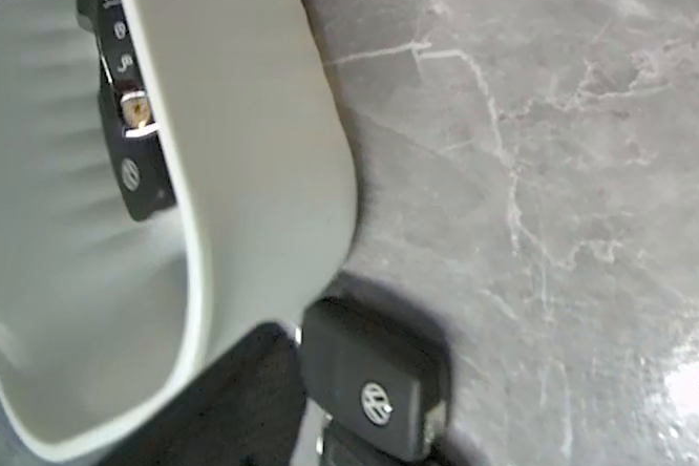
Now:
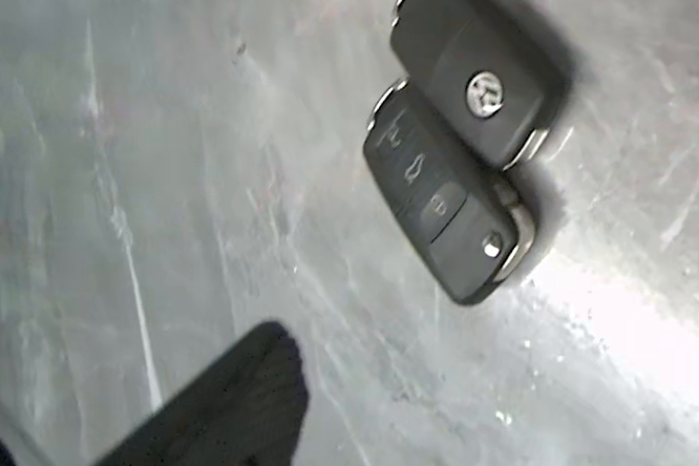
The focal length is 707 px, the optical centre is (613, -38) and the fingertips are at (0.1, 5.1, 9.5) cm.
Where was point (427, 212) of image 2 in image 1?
out of view
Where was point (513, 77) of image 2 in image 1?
[389, 376]
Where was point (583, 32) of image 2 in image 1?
[438, 298]
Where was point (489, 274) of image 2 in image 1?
out of view
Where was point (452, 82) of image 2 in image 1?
[351, 404]
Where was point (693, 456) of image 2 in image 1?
out of view
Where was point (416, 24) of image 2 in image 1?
[312, 364]
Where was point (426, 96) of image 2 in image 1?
[342, 424]
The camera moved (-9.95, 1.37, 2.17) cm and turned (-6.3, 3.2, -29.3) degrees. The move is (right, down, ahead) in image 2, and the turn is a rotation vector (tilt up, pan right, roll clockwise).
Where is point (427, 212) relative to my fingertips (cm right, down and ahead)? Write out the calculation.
Match in image 1: out of view, so can't triangulate
Depth ≈ 21.5 cm
Right of the camera ≈ -5.7 cm
Down from the camera ≈ 7.1 cm
Offset = (right, down, depth) - fingertips = (-5.7, 7.1, 21.5) - (0.1, 5.1, 9.5) = (-5.8, 2.0, 12.0) cm
Would closing now pinch that exact spot? no
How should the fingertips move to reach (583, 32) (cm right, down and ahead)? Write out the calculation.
Match in image 1: (438, 298)
Lens distortion: small
Without the rotation = (438, 298) rotated by (6.3, -3.2, 29.3) degrees = (283, 82)
Shift in x = 283 - 583 = -300 px
Pixels from centre = 283 - 613 = -330 px
Depth = (focal length × move right - pixels from centre × move ahead) / shift = (707 × (-9.95) - (-330) × 2.17) / (-300) = (-7034.65 - (-716.1)) / (-300) = -6318.55 / (-300) = 21.1 cm
Right of the camera ≈ -0.9 cm
Down from the camera ≈ 1.9 cm
Offset = (right, down, depth) - fingertips = (-0.9, 1.9, 21.1) - (0.1, 5.1, 9.5) = (-1.0, -3.2, 11.6) cm
Would closing now pinch that exact spot? no
